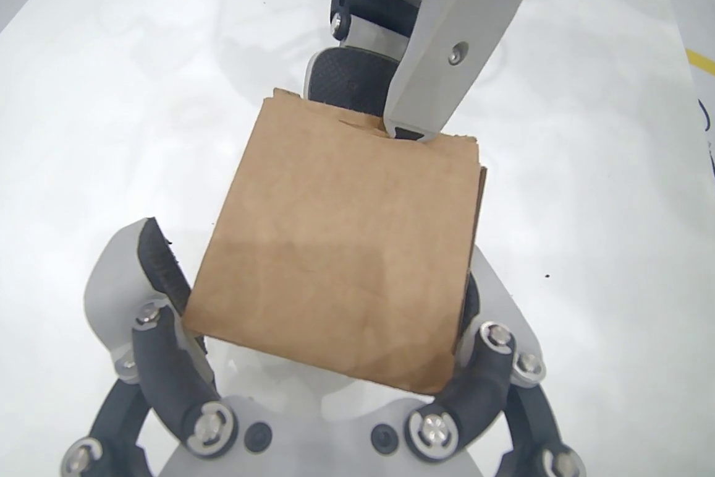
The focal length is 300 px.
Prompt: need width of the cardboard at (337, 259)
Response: ~8.0 centimeters

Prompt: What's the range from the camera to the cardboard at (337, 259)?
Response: ~8.9 centimeters

